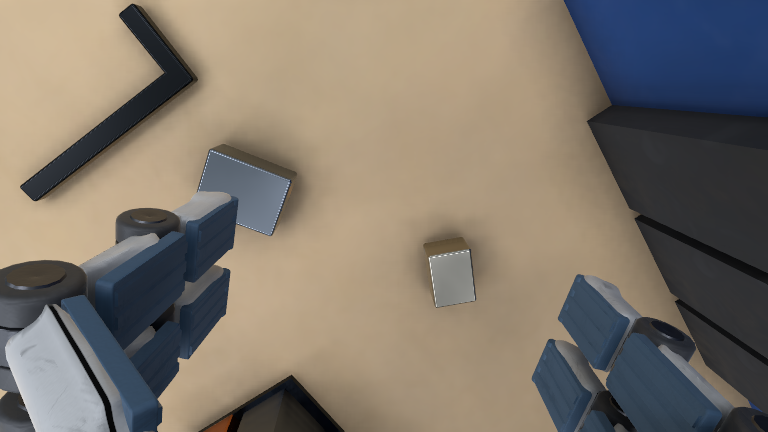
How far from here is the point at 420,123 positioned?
0.927ft

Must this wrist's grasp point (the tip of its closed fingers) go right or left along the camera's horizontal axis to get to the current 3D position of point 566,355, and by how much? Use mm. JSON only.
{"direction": "right", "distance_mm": 60}

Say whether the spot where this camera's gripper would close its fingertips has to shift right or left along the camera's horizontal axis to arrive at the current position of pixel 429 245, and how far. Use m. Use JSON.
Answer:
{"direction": "right", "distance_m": 0.030}

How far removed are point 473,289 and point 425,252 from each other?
45 mm

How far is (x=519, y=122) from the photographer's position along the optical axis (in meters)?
0.286

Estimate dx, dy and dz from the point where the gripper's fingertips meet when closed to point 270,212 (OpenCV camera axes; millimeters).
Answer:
(-81, -31, 124)

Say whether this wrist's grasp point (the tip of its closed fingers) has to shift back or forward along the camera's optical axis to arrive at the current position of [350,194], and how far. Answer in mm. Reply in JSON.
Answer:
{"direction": "forward", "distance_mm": 149}

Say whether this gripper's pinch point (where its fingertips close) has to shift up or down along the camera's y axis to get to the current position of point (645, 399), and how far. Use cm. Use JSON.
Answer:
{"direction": "down", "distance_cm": 1.7}

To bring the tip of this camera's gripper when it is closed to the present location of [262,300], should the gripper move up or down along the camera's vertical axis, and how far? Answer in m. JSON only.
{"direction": "down", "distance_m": 0.039}

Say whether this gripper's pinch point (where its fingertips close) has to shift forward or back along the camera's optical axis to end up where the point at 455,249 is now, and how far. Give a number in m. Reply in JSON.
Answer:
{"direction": "forward", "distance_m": 0.142}

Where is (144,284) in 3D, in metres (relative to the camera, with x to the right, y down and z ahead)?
(-0.053, 0.015, 0.088)

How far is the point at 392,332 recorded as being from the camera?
1.099 feet

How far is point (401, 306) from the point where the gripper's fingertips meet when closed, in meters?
0.187

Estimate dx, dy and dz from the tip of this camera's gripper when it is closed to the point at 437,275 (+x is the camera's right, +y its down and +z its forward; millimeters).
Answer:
(35, 15, 144)

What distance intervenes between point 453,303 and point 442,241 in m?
0.047

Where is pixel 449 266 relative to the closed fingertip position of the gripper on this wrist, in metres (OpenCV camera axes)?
(0.043, 0.008, 0.143)

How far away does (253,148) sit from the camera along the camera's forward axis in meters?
0.283

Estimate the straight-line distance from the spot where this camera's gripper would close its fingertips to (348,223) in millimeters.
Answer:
161

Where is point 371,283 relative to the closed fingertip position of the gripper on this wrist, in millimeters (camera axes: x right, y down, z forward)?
(-14, 26, 173)

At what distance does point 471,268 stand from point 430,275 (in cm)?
3.0
